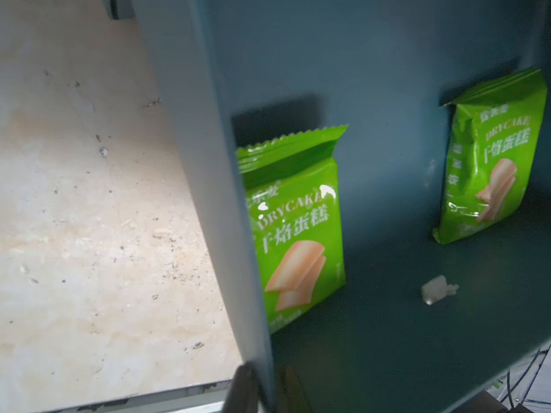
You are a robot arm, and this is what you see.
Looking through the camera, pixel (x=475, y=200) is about 15.5 centimeters away.
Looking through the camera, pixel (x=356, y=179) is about 13.5 centimeters away.
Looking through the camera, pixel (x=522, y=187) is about 16.5 centimeters away.
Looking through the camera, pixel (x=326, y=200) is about 10.8 centimeters away.
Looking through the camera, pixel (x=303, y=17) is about 10.5 centimeters away.
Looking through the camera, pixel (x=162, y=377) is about 21.2 centimeters away.
